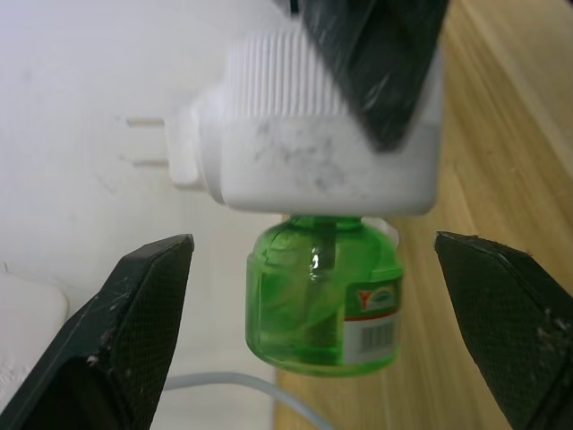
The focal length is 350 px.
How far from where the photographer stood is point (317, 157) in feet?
0.21

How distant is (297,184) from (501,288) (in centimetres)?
4.8

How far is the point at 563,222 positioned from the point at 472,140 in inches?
3.54

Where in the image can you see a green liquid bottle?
(327, 300)

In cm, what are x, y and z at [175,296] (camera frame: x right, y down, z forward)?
(-2.6, 2.0, 8.4)

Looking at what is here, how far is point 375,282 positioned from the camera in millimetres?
75

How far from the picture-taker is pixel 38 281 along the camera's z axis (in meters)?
0.21

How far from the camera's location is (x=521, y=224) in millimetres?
207

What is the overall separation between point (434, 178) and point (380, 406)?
19.1 centimetres

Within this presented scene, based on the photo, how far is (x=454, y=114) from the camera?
28.1 centimetres

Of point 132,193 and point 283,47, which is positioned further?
point 132,193

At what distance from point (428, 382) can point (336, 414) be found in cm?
6.9

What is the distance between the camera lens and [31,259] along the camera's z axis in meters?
0.21

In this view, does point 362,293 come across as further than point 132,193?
No

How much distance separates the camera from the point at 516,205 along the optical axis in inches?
8.43

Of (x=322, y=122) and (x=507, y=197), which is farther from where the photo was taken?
(x=507, y=197)

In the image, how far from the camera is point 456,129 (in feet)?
0.90

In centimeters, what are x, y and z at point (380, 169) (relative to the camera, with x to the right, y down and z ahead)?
(1.8, -0.8, 6.6)
